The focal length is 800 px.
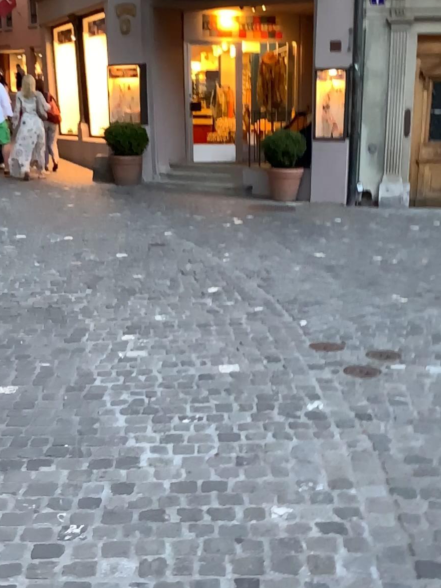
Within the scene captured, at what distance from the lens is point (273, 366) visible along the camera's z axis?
414 cm

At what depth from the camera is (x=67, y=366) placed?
4.14m

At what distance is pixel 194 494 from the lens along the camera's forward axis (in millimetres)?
2757

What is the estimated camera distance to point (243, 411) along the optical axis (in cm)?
352

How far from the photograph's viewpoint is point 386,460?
303cm

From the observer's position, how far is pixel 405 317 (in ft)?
15.6

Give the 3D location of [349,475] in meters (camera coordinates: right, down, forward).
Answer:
(0.47, 0.67, 2.90)

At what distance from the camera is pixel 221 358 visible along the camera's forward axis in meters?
4.27

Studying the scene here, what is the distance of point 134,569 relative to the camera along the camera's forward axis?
90.0 inches

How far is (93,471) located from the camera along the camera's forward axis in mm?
2936
